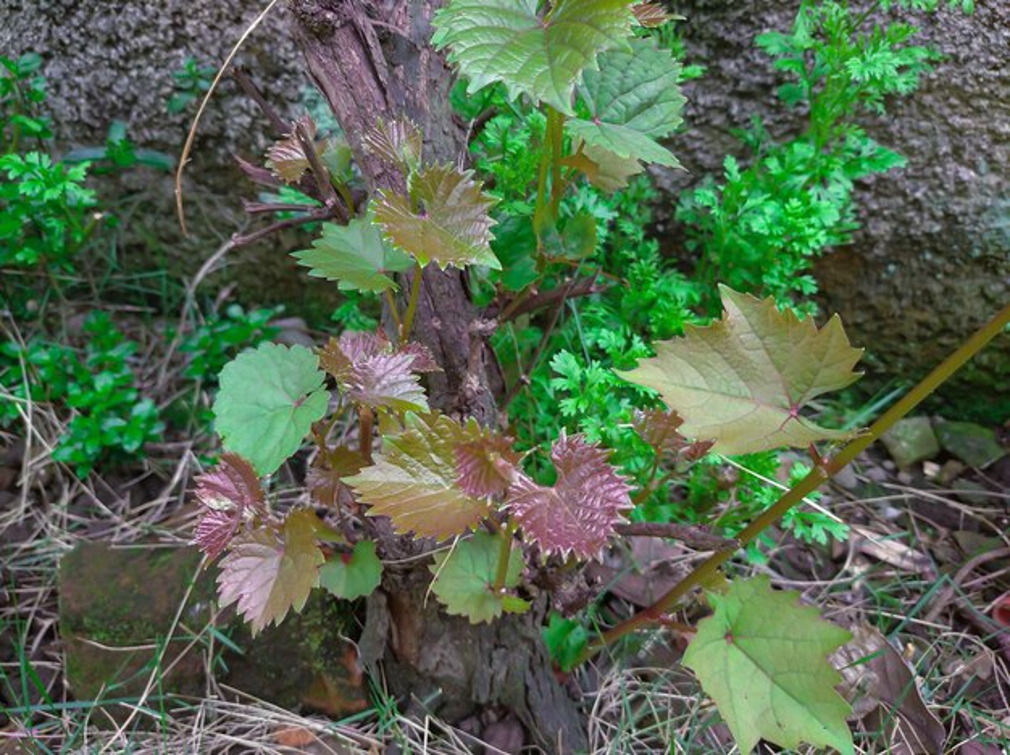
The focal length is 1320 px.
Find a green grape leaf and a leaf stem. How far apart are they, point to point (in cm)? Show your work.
Green grape leaf: pixel (751, 376), depth: about 63.7 cm
Leaf stem: pixel (412, 304), depth: about 68.4 cm
Difference across the image: about 17.1 cm
Depth difference = 68.4 - 63.7 = 4.7 cm
Distance = sqrt(difference across the image^2 + depth difference^2) = sqrt(17.1^2 + 4.7^2) = 17.7 cm
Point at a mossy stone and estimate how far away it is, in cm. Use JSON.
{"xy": [147, 610], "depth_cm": 88.0}
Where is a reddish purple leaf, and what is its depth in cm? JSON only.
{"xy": [571, 500], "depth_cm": 63.4}
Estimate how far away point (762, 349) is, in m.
0.636
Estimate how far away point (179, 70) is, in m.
1.062
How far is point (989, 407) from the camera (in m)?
1.083
